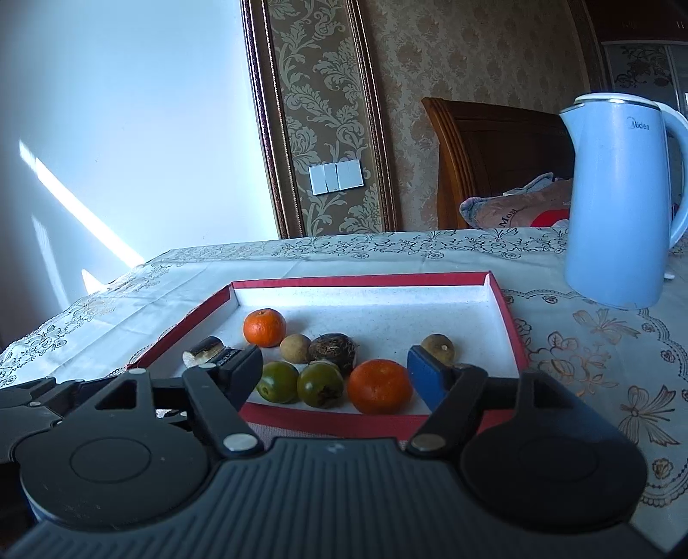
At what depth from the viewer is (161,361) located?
0.923ft

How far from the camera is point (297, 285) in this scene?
38.0cm

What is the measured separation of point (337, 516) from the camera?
0.038 m

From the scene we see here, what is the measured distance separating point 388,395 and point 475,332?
12.8 centimetres

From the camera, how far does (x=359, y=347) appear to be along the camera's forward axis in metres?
0.290

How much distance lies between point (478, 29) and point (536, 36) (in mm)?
641

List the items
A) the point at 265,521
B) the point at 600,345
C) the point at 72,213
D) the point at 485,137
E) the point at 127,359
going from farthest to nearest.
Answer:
the point at 485,137 > the point at 72,213 > the point at 127,359 > the point at 600,345 > the point at 265,521

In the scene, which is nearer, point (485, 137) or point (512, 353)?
point (512, 353)

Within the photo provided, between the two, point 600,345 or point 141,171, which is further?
point 141,171

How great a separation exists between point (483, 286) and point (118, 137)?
1031 mm

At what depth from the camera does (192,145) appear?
85.1 centimetres

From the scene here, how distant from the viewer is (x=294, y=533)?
0.035 m

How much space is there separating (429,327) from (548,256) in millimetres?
260

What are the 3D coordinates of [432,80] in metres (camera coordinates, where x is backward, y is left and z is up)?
(-1.093, -0.400, 0.782)

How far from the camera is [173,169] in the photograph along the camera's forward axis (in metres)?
0.853

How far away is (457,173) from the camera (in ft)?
3.546

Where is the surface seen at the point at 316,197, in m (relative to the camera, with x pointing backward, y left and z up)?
(-0.989, 0.055, 0.234)

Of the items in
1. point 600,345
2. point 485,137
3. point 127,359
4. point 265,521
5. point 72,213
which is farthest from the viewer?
point 485,137

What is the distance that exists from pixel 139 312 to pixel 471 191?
112.1 cm

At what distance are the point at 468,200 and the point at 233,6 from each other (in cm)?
105.9

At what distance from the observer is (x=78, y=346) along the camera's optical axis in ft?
1.183

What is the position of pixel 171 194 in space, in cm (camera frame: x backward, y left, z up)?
(-87.4, 49.8, 23.9)

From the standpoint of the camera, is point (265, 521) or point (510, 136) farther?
point (510, 136)
